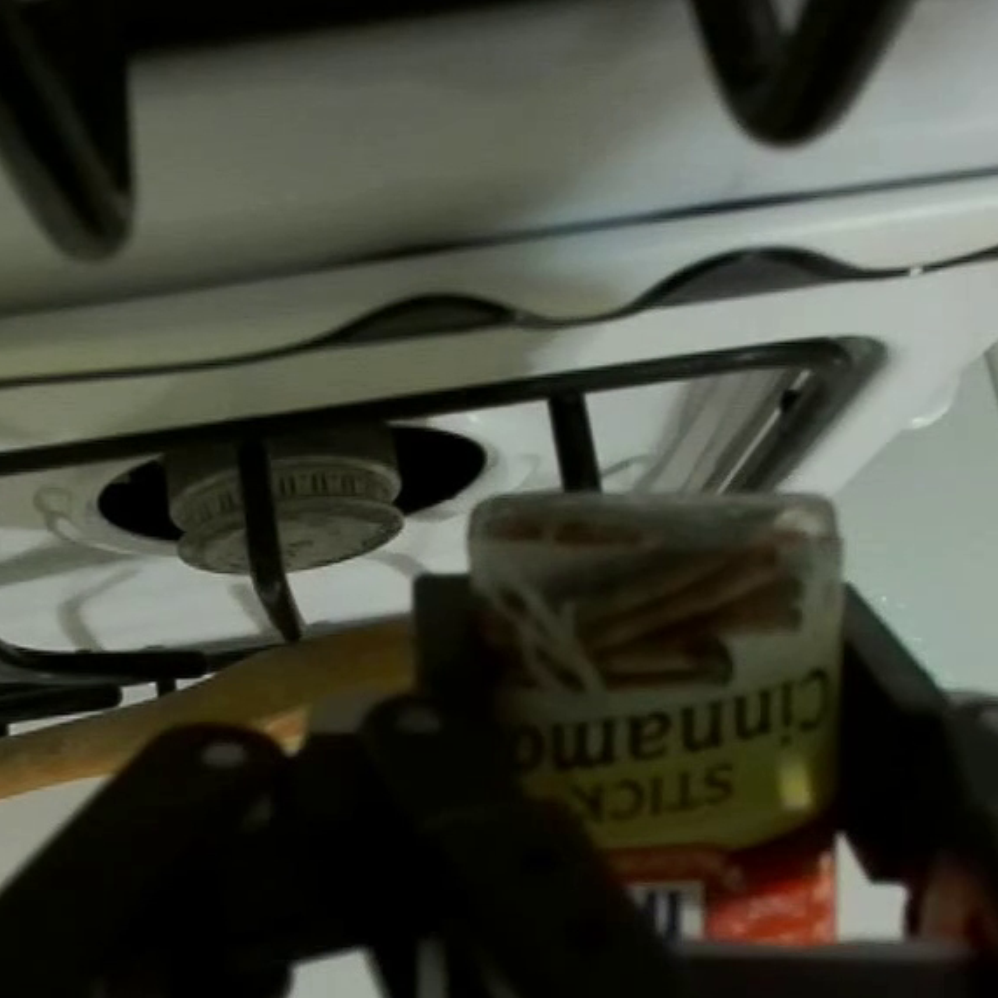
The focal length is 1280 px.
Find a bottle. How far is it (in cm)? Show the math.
Pixel: (656, 724)
Edge pixels: (652, 888), (657, 493)
Size in the image = √((657 − 652)² + (888 − 493)²) = 395 px
Real size ≈ 4.5 cm
Distance from the camera = focal length × real size ÷ size in the image = 1280 × 4.5 ÷ 395 = 14.6 cm
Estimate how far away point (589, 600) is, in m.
0.14
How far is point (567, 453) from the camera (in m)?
0.23
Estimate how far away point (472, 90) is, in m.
0.13
